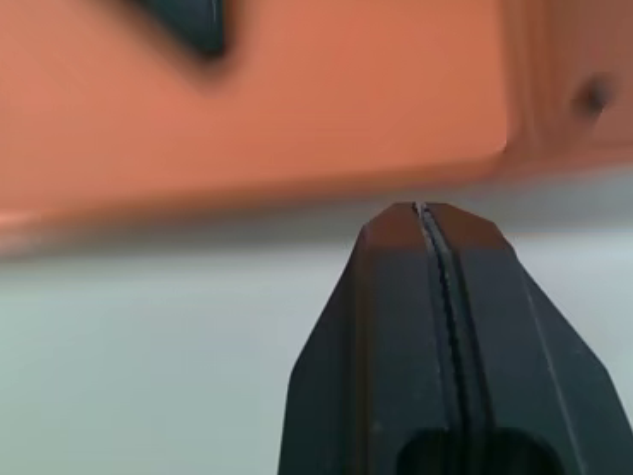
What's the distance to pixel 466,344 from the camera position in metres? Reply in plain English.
I'd estimate 0.066 m.
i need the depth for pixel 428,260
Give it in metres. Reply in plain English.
It's about 0.076 m away.
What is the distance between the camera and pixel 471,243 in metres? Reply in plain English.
That's 0.078 m.
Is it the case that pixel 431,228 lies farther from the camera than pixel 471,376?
Yes
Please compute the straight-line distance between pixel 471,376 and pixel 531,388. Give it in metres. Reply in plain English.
approx 0.005 m
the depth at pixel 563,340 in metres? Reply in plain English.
Roughly 0.066 m from the viewpoint.
